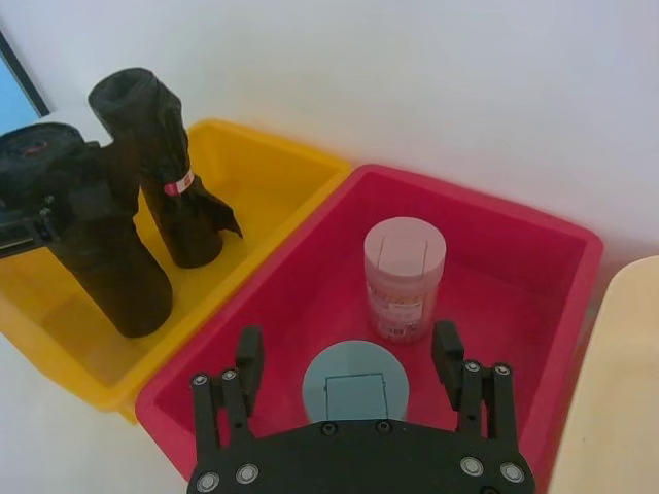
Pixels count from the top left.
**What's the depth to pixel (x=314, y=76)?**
About 12.5 in.

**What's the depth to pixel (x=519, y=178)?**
About 10.9 in.

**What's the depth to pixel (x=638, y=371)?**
About 10.3 in.

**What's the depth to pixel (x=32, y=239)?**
About 7.8 in.

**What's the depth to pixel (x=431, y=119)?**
About 11.2 in.

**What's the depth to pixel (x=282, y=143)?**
About 14.5 in.

